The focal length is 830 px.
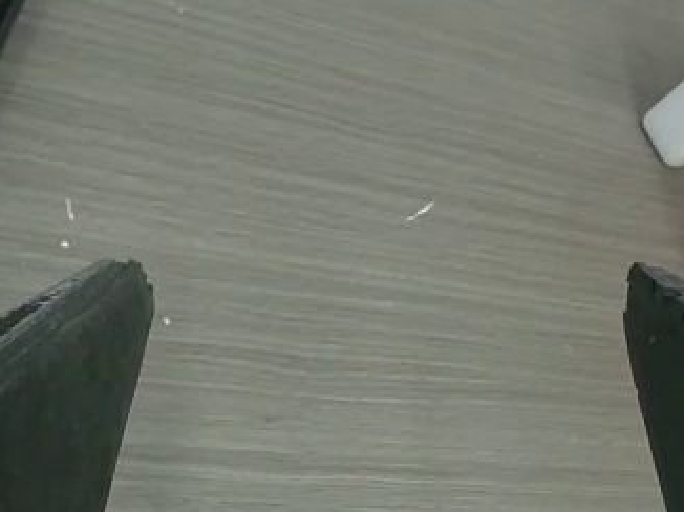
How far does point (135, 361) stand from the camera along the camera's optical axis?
0.149m

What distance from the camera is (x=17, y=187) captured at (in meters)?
0.372

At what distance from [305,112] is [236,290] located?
4.74 inches

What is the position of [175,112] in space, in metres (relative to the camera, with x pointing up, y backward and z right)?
(0.074, -0.424, -0.085)

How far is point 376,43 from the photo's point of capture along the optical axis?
509 mm

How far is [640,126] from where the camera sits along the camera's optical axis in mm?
582

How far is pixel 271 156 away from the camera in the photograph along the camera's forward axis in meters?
0.435

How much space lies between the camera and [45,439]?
111 mm

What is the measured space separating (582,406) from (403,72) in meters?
0.224

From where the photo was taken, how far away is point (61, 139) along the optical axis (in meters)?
0.391

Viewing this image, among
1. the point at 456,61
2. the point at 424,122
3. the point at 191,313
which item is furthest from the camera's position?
the point at 456,61

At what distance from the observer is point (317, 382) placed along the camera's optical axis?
38.8 centimetres

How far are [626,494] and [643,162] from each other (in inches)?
9.45

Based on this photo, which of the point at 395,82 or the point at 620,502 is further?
the point at 395,82

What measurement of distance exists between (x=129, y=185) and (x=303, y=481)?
0.515ft

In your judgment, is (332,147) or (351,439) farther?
(332,147)

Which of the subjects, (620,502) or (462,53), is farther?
(462,53)

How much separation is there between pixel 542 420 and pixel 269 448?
14.9cm

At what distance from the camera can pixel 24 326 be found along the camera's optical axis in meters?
0.113

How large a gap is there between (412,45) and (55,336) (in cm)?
44.1

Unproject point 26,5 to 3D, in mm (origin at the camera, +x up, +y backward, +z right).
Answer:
(127, -417, -159)

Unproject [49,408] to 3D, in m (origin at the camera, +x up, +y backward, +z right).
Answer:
(-0.020, -0.112, -0.038)

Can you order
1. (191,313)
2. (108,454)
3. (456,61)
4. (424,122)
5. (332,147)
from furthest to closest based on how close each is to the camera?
(456,61) → (424,122) → (332,147) → (191,313) → (108,454)
